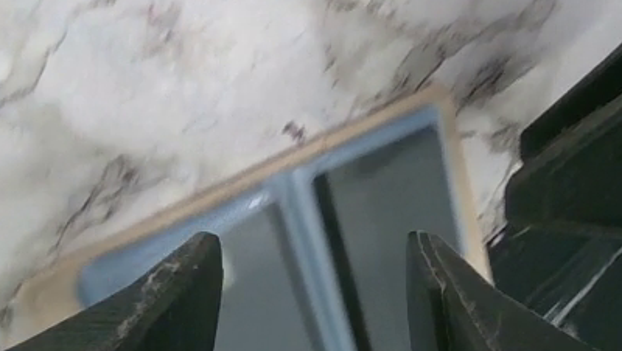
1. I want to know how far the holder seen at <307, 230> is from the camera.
22.5 centimeters.
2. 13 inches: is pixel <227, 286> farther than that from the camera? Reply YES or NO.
NO.
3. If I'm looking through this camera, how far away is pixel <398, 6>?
23.3 centimeters.
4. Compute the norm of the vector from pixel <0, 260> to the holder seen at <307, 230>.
9.2 centimeters.
